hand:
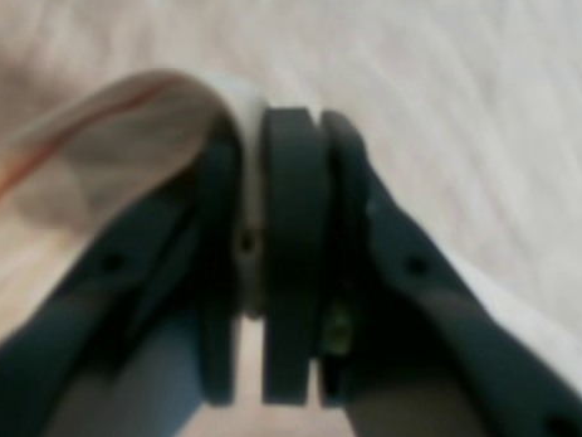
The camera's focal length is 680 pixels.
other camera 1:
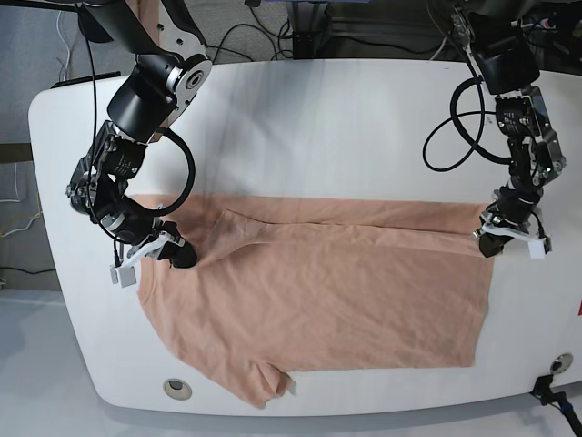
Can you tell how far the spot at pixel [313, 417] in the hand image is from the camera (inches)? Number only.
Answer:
7.4
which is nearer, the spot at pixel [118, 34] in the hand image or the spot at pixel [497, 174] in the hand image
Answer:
spot at pixel [118, 34] in the hand image
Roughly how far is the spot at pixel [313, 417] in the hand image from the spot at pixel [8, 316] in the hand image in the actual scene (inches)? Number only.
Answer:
3.4
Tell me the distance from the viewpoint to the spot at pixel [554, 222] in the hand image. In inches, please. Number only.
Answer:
10.1
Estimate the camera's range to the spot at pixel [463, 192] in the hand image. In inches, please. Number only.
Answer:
9.3
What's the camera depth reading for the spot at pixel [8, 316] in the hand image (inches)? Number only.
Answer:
5.6
